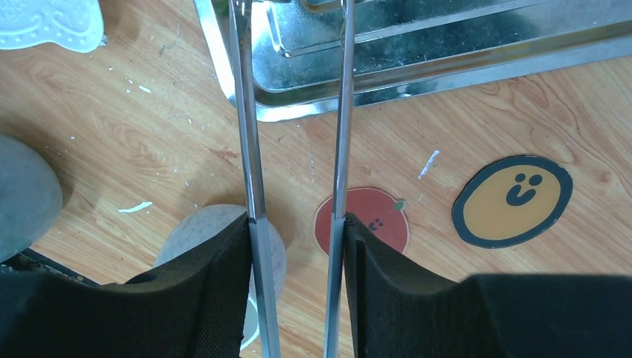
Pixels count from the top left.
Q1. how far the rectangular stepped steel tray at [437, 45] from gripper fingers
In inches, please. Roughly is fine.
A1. It's 6 in.

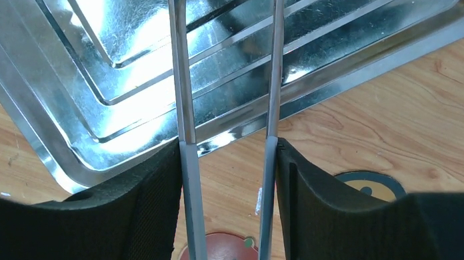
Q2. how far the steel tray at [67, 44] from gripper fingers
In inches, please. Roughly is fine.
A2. It's 6 in.

